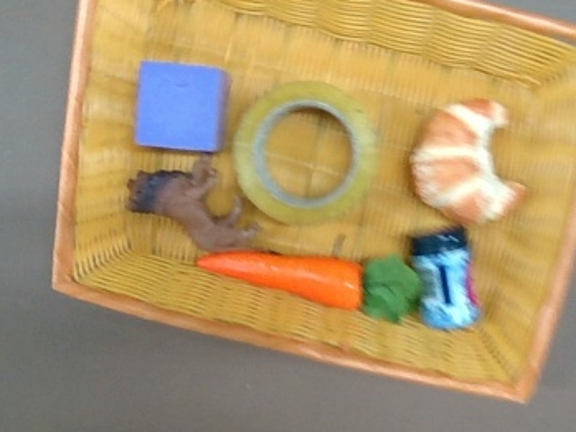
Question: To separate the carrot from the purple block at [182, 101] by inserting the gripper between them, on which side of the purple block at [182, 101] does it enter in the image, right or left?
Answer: right

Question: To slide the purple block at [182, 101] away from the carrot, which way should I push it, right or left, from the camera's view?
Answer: left

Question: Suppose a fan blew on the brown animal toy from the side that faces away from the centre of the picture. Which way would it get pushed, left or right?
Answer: right

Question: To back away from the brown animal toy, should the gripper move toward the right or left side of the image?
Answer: right

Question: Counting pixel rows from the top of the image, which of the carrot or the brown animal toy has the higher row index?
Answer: the carrot

